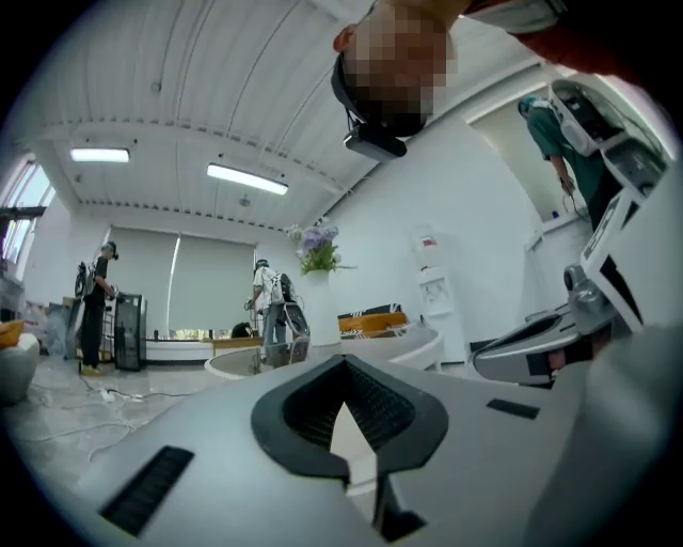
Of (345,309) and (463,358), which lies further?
(345,309)

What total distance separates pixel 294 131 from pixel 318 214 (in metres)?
1.605

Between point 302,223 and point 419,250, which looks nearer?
point 419,250

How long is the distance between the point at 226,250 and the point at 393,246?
3.337m

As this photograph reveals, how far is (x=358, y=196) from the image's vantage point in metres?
2.528

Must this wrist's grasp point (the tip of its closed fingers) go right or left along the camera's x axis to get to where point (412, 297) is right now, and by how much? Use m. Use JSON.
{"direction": "right", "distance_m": 0.808}

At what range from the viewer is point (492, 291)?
1.168 m

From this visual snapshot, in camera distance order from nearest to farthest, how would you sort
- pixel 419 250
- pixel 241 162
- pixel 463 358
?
pixel 463 358
pixel 419 250
pixel 241 162

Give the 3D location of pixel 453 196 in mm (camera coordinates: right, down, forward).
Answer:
(1205, -853, 1453)

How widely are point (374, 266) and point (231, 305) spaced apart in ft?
9.354

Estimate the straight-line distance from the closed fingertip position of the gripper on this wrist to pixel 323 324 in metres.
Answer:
0.369

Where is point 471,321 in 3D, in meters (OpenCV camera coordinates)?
(1.245, 0.454, 1.283)

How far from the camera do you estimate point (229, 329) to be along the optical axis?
2695mm

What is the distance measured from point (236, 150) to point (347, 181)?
1.774 metres

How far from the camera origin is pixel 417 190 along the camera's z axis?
1765mm

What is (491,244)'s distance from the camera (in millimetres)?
1188

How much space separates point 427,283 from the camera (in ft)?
4.474

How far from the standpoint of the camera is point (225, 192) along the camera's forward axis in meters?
2.256

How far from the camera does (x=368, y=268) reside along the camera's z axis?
2300 millimetres

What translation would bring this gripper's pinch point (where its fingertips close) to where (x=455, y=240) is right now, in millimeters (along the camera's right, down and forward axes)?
(1157, -398, 1340)

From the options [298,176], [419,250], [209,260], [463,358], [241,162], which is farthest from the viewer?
[209,260]

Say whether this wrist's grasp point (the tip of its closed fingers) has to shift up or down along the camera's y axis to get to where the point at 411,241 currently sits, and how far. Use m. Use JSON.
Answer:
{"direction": "up", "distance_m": 0.388}

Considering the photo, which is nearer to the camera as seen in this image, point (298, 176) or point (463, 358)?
point (463, 358)

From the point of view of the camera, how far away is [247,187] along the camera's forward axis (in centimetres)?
230.0

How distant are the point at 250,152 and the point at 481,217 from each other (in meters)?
2.939

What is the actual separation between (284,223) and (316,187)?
3.996 feet

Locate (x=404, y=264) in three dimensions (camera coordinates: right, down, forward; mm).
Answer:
(758, -119, 1872)
